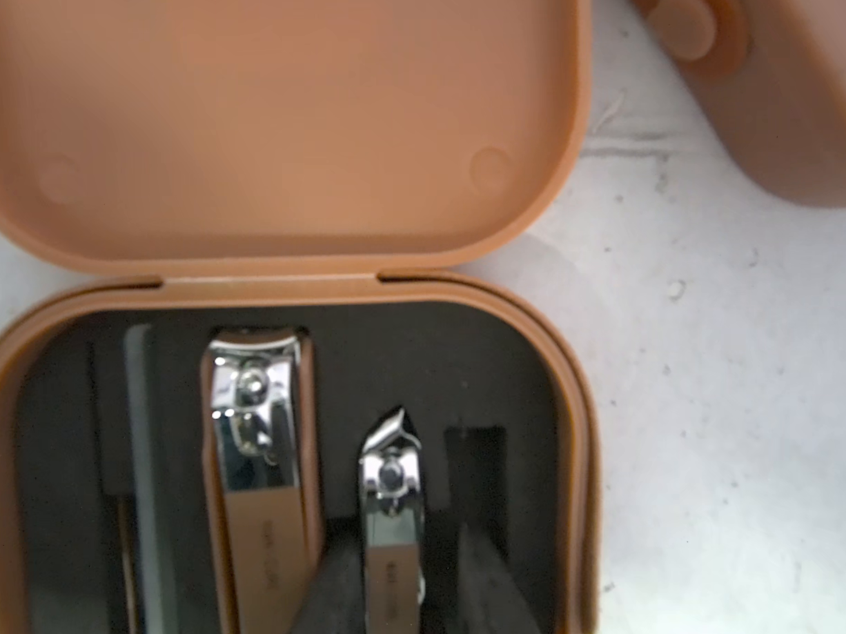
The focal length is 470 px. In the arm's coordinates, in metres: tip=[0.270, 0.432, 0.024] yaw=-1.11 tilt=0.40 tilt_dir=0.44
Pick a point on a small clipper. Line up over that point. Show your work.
Small clipper: at (392, 560)
Where the gripper would land: (409, 557)
Offset right in the picture ≈ -0.003 m
Offset up in the picture ≈ 0.005 m
Picture right, in the arm's axes = (cos(yaw), sin(yaw)) = (cos(-1.11), sin(-1.11)) = (0.445, -0.896)
Picture up, in the arm's axes = (-sin(yaw), cos(yaw)) = (0.896, 0.445)
Move = offset right × picture right + offset up × picture up = -0.003 × (0.445, -0.896) + 0.005 × (0.896, 0.445) = (0.003, 0.005) m
Goal = tip + move = (0.270, 0.432) + (0.003, 0.005) = (0.273, 0.437) m
Length of the move = √(0.003² + 0.005²) = 0.006 m
Lined up before the move (within 0.02 m)? 0.006 < 0.02, so yes
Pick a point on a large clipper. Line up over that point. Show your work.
Large clipper: at (262, 481)
Where the gripper would land: (409, 557)
Offset right in the picture ≈ -0.025 m
Offset up in the picture ≈ 0.021 m
Picture right, in the arm's axes = (cos(yaw), sin(yaw)) = (cos(-1.11), sin(-1.11)) = (0.445, -0.896)
Picture up, in the arm's axes = (-sin(yaw), cos(yaw)) = (0.896, 0.445)
Move = offset right × picture right + offset up × picture up = -0.025 × (0.445, -0.896) + 0.021 × (0.896, 0.445) = (0.008, 0.032) m
Goal = tip + move = (0.270, 0.432) + (0.008, 0.032) = (0.278, 0.464) m
Length of the move = √(0.008² + 0.032²) = 0.033 m
Lined up before the move (within 0.02 m)? 0.033 ≥ 0.02, so no
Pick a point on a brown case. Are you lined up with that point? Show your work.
Brown case: at (254, 67)
Where the gripper would land: (409, 557)
Offset right in the picture ≈ -0.029 m
Offset up in the picture ≈ 0.089 m
Picture right, in the arm's axes = (cos(yaw), sin(yaw)) = (cos(-1.11), sin(-1.11)) = (0.445, -0.896)
Picture up, in the arm's axes = (-sin(yaw), cos(yaw)) = (0.896, 0.445)
Move = offset right × picture right + offset up × picture up = -0.029 × (0.445, -0.896) + 0.089 × (0.896, 0.445) = (0.067, 0.066) m
Goal = tip + move = (0.270, 0.432) + (0.067, 0.066) = (0.337, 0.498) m
Length of the move = √(0.067² + 0.066²) = 0.094 m
Lined up (within 0.02 m)? 0.094 ≥ 0.02, so no
